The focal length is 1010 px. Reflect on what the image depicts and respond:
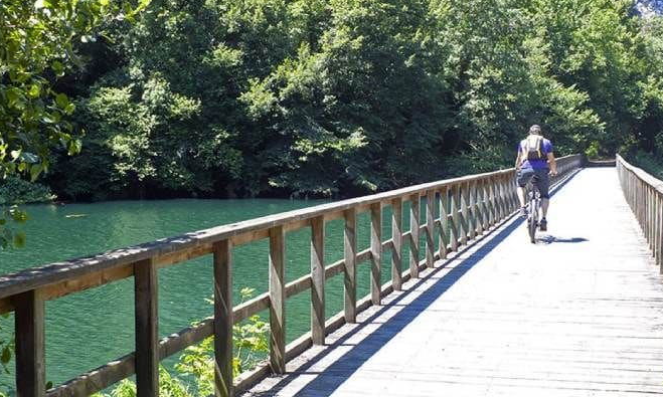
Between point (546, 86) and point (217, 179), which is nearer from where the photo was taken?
point (217, 179)

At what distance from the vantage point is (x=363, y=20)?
153 feet

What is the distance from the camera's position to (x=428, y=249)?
12.3 metres

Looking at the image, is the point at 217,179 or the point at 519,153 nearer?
the point at 519,153

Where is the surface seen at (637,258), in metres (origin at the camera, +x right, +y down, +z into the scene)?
(4.06, 0.80, 13.28)

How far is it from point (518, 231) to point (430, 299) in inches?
330

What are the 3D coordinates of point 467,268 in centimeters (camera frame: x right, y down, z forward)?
(166, 86, 1223)

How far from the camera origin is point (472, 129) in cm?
5148

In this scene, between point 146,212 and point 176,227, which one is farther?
point 146,212

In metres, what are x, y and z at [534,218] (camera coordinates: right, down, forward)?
(3.11, 0.31, 15.34)

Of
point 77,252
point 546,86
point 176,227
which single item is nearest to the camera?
point 77,252

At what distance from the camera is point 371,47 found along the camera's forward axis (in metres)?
47.2

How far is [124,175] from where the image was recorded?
149 feet

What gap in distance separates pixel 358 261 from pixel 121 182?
39.0 metres

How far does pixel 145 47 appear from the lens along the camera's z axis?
46508 millimetres

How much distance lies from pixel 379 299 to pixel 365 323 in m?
0.99

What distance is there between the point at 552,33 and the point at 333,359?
63321mm

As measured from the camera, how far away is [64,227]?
34.2 meters

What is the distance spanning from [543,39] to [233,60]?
27.8 m

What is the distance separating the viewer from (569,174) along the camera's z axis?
4540cm

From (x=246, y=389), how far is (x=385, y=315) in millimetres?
2932

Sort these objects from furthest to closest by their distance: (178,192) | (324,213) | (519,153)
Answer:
(178,192) → (519,153) → (324,213)

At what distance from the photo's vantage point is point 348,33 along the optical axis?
46.2 metres
